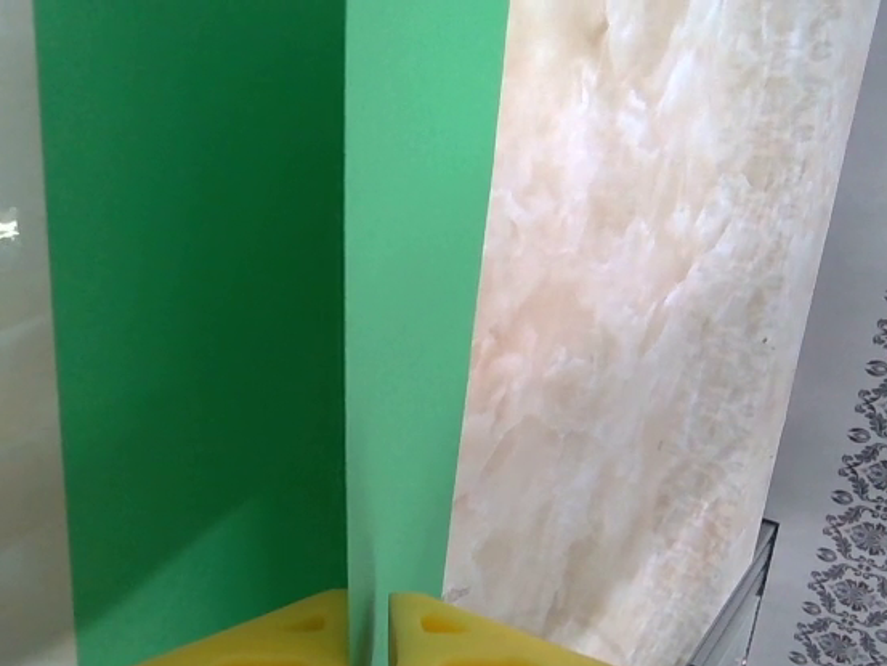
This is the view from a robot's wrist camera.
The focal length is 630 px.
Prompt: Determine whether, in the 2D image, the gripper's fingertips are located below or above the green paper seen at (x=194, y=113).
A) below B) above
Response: A

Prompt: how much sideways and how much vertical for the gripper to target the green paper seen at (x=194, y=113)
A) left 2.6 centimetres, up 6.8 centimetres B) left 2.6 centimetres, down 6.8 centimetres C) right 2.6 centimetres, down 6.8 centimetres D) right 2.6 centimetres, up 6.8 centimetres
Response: A

